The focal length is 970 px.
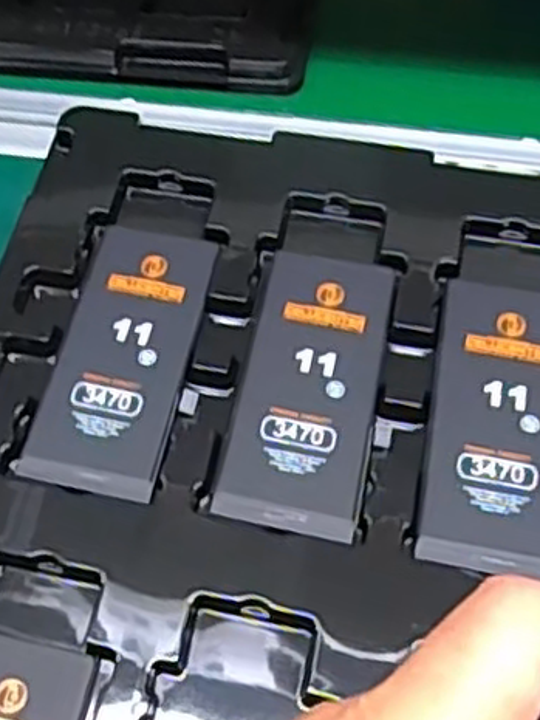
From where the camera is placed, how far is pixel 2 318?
12.78 inches

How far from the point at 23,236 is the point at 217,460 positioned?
0.110 m

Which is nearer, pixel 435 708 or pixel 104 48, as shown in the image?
pixel 435 708

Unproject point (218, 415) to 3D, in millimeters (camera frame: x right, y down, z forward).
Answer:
(-17, 18, 311)

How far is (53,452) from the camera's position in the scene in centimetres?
30.2

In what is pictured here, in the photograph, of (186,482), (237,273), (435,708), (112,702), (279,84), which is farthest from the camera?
(279,84)

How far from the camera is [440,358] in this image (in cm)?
32.1

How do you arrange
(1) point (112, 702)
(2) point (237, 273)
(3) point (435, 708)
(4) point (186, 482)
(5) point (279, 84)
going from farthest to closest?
1. (5) point (279, 84)
2. (2) point (237, 273)
3. (4) point (186, 482)
4. (1) point (112, 702)
5. (3) point (435, 708)

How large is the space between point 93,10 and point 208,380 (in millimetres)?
236

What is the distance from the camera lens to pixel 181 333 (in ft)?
1.066

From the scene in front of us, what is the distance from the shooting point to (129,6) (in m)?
0.461

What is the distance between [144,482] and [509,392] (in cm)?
11.8

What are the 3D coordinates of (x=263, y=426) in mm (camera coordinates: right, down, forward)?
(-2, 21, 307)

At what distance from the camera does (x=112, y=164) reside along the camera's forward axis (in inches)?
14.03

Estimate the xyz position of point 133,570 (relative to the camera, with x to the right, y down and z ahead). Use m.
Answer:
(-0.039, 0.061, 0.280)

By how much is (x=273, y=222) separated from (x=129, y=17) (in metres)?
0.175

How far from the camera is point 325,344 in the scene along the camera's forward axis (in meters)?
0.323

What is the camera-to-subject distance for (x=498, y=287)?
1.101 feet

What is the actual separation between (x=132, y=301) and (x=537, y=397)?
0.136m

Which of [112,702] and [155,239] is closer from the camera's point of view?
[112,702]

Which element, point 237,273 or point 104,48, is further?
point 104,48

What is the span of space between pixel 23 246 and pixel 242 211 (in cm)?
7.8

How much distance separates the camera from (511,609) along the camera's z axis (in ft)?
0.582
